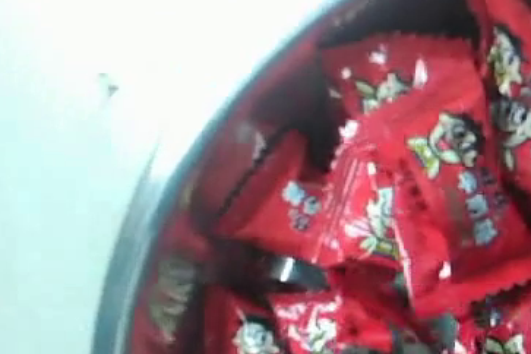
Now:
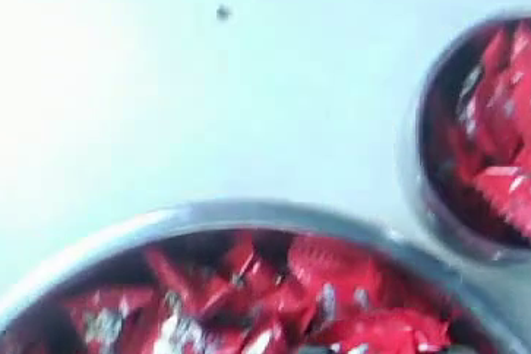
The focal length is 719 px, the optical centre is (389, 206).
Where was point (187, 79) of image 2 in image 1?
out of view
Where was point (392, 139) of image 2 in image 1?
out of view
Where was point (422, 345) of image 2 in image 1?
moved
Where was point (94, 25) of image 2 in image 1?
out of view
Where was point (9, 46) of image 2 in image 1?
out of view
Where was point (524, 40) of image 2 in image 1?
out of view
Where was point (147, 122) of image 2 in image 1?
out of view
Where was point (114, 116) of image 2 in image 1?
out of view
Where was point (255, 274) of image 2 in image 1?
out of view
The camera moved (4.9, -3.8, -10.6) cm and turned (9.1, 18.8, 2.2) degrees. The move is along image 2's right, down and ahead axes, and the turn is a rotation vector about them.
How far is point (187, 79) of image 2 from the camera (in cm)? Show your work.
Same point in image 1: out of view, so can't triangulate
Depth ≈ 27.7 cm
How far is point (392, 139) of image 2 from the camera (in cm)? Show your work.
Same point in image 1: out of view, so can't triangulate
Depth ≈ 27.4 cm
